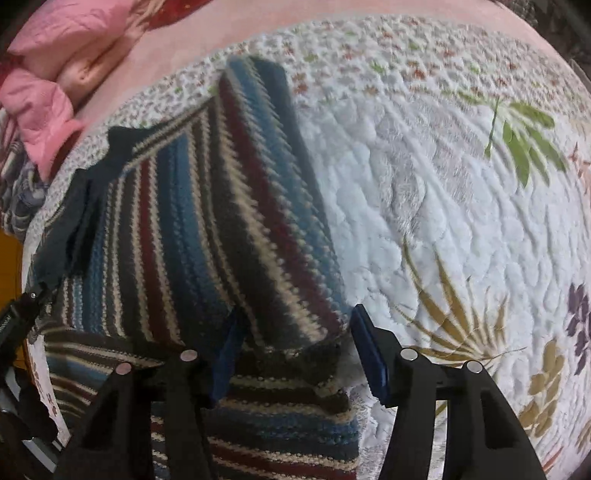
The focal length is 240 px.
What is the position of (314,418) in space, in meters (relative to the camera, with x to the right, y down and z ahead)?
(0.010, 0.100, 0.104)

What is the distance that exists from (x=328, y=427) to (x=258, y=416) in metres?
0.043

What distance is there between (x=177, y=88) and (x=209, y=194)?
20.2 cm

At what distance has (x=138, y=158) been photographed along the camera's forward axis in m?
0.178

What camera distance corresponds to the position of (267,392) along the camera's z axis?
115 millimetres

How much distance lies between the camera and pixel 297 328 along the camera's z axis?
95 millimetres

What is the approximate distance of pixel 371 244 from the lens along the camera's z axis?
0.123 metres

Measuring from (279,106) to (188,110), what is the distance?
0.115 m

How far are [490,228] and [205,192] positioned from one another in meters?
0.172

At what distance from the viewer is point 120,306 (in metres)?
0.135

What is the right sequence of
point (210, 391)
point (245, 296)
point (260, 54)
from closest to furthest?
point (210, 391) → point (245, 296) → point (260, 54)

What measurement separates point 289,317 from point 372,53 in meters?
0.219

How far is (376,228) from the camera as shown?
0.406ft

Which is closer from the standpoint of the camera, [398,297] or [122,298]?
[398,297]

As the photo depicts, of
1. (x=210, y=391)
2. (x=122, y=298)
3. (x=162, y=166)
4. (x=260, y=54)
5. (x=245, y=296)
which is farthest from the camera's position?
(x=260, y=54)

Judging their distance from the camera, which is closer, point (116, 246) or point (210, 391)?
point (210, 391)

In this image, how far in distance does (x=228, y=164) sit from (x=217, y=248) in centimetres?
4.3

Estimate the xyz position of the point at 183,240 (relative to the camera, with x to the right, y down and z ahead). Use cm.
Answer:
(-7.1, 0.0, 13.6)

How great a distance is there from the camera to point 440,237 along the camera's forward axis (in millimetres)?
113

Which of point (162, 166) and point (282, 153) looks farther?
point (162, 166)

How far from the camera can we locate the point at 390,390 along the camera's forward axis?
6.0 cm

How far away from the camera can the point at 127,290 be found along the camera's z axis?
13.9 centimetres

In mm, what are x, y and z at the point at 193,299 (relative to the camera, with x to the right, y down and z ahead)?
(-62, 35, 130)
